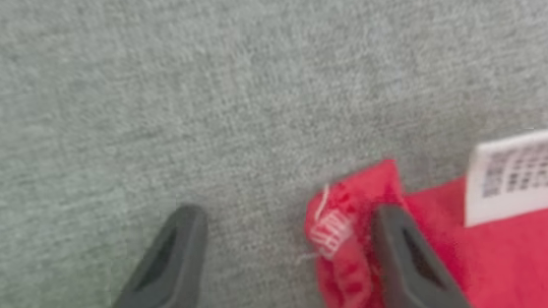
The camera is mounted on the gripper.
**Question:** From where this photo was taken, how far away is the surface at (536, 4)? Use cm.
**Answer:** The depth is 9.8 cm.

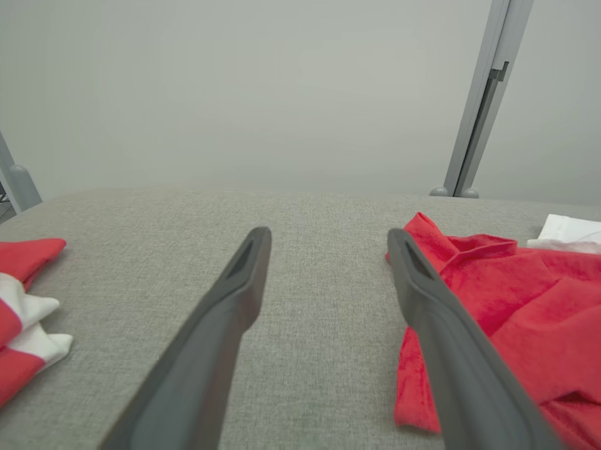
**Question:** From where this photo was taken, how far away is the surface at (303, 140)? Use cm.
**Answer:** The depth is 63.4 cm.

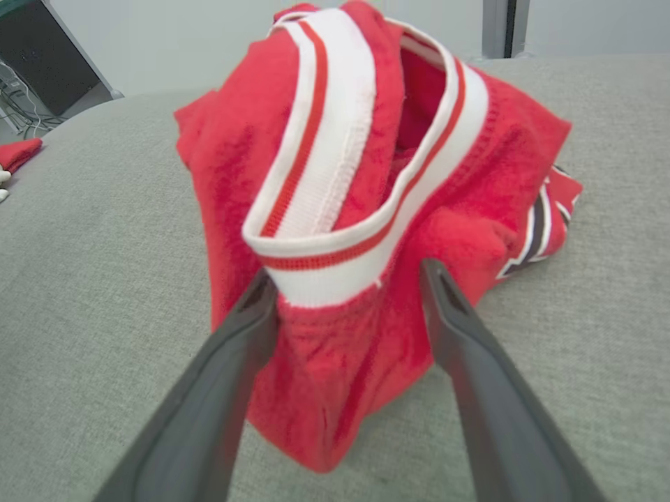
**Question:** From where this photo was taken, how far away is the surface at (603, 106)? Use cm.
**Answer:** The depth is 20.1 cm.

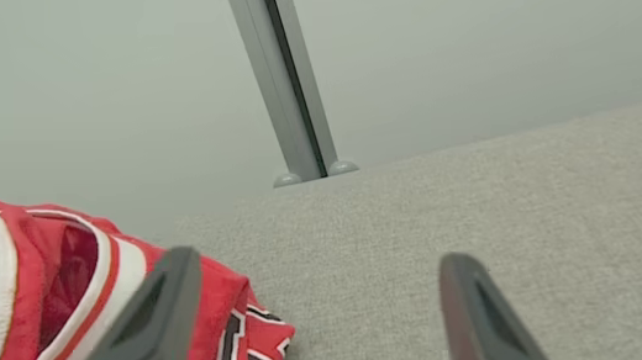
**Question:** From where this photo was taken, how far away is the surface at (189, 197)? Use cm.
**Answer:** The depth is 76.8 cm.

